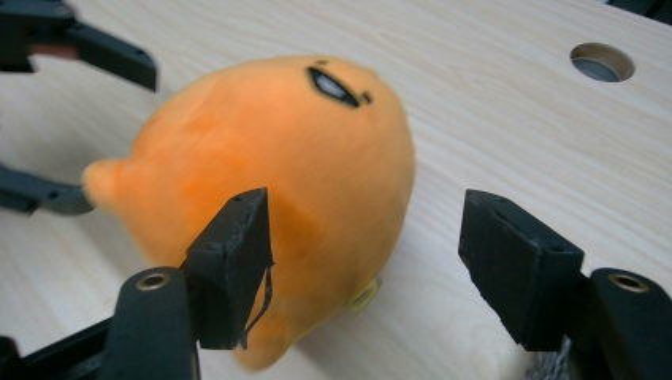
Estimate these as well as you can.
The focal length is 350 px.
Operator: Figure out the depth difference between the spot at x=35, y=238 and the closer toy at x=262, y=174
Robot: 4.8 inches.
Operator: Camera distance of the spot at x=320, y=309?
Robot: 5.6 inches.
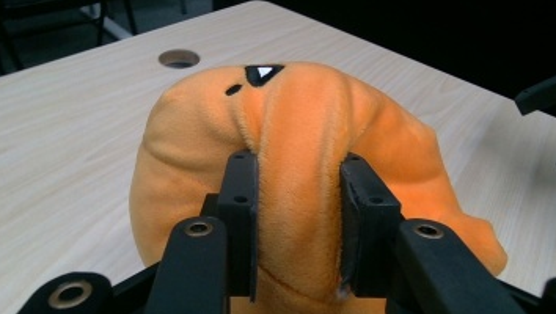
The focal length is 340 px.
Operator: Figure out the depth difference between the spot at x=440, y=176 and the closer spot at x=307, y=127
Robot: 2.0 inches.
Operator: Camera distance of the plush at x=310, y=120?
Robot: 4.2 inches.
